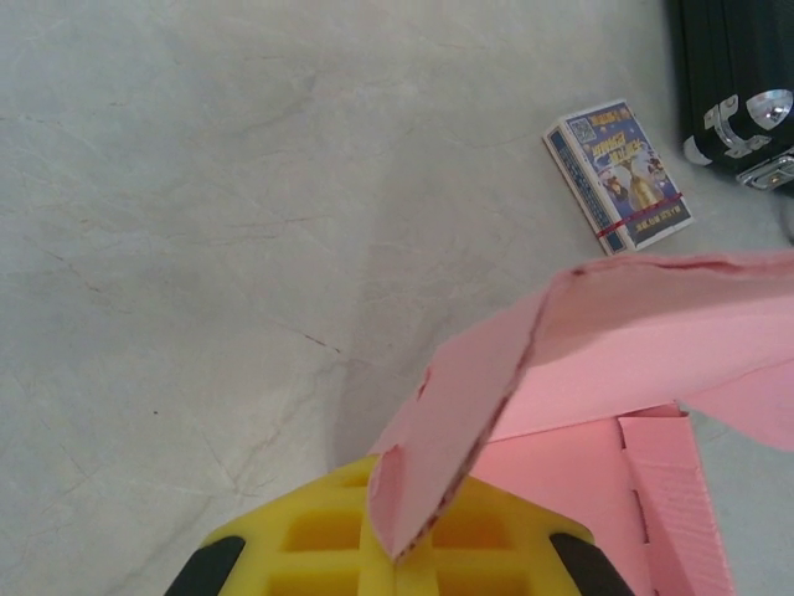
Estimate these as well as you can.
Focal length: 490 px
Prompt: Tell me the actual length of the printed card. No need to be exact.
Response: 9 cm

